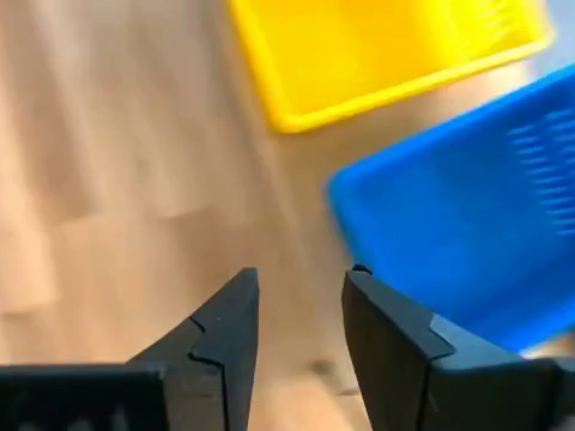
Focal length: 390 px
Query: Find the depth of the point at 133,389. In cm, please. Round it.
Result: Looks like 3 cm.
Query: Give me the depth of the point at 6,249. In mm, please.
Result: Maybe 254 mm.
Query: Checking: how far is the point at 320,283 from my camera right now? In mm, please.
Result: Looks like 293 mm.
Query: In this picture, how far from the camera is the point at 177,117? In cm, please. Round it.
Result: About 28 cm.
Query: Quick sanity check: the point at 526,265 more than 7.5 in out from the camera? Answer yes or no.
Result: Yes
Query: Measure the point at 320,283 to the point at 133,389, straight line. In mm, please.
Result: Approximately 265 mm.
